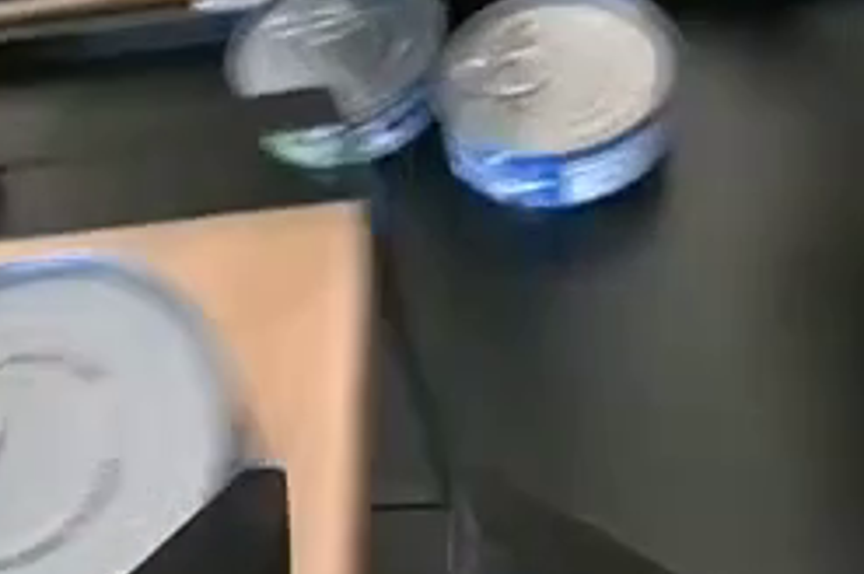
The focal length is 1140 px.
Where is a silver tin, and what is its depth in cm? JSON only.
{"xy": [348, 36], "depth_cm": 46.2}
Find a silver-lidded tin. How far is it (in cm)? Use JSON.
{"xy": [22, 449], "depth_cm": 20.9}
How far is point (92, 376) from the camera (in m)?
0.213
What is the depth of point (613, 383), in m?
0.370
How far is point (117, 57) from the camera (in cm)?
52.9
